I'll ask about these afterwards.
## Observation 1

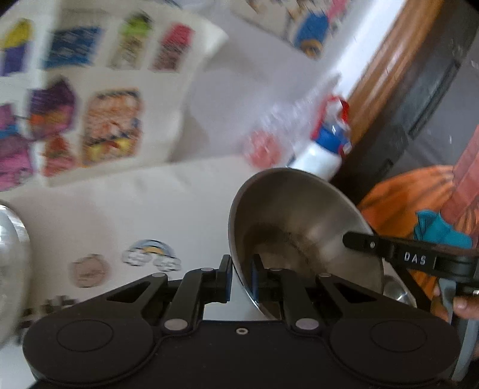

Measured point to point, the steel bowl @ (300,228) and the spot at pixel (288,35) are 298 mm apart.
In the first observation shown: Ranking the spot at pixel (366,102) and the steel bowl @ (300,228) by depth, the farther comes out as the spot at pixel (366,102).
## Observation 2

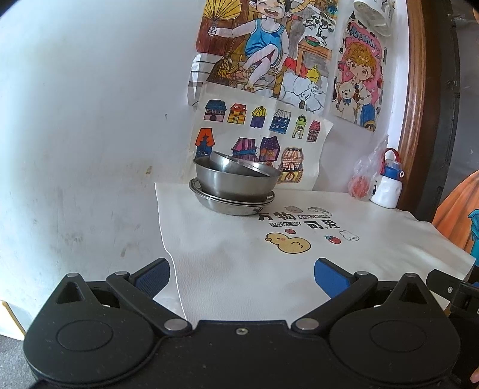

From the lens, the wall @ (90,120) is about 358 mm away.
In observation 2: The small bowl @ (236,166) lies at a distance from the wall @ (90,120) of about 325 mm.
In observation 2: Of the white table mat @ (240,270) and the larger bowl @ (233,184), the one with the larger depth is the larger bowl.
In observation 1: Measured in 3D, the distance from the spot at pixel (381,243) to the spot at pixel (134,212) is 256 mm.
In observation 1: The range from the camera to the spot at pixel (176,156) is 325 mm.
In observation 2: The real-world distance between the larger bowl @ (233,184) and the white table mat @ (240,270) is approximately 152 mm.
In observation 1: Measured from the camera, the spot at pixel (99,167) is 238 mm away.
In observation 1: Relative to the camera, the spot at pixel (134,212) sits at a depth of 238 mm.
